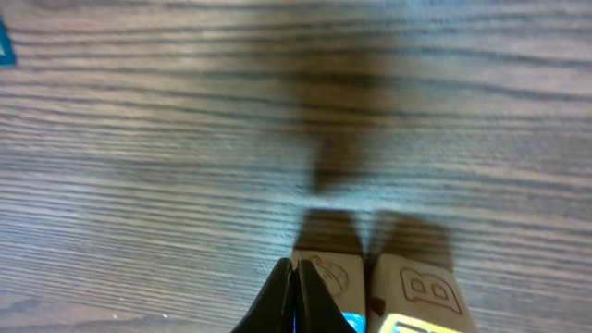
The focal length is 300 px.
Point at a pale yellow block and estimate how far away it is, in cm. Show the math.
Location: (416, 290)
Opposite edges: (371, 293), (460, 293)
Apparent span = 460 − 371 = 89 px
Physical span ≈ 3.1 cm
Distance = focal length × physical span / apparent span = 300 × 3.1 / 89 = 10.4 cm
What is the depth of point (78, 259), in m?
0.154
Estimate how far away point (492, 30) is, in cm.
8.6
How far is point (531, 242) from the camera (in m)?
0.107
